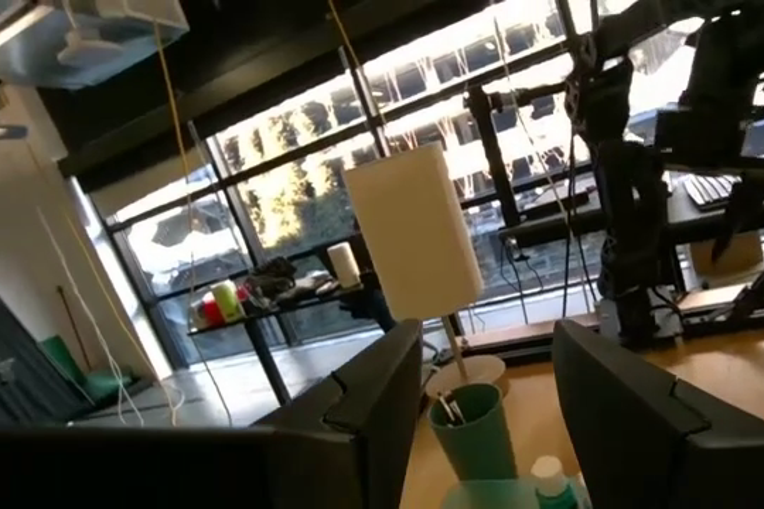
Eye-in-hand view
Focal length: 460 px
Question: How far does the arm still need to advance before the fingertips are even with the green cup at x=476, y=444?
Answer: about 28.1 cm

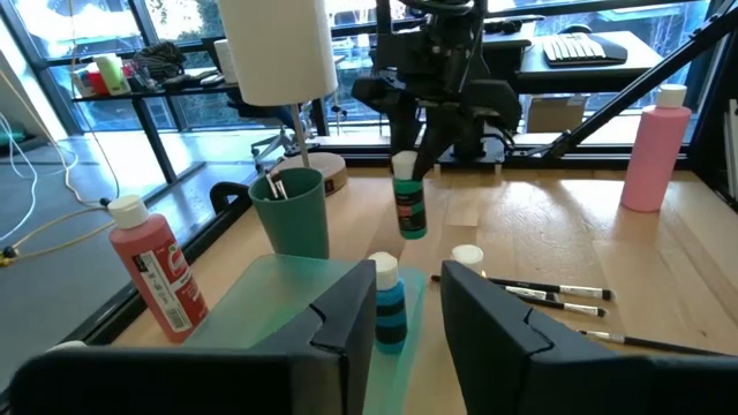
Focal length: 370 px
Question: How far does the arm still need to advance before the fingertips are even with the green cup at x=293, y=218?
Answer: about 28.1 cm

